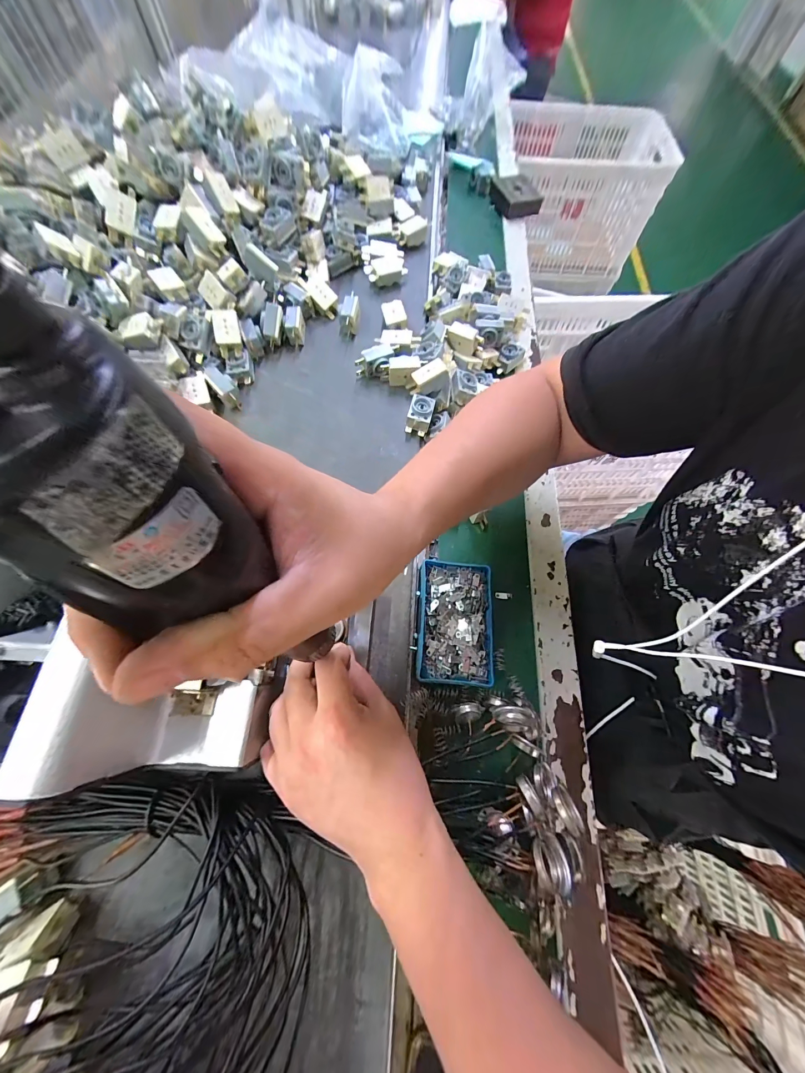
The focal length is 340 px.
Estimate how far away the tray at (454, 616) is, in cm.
33.6
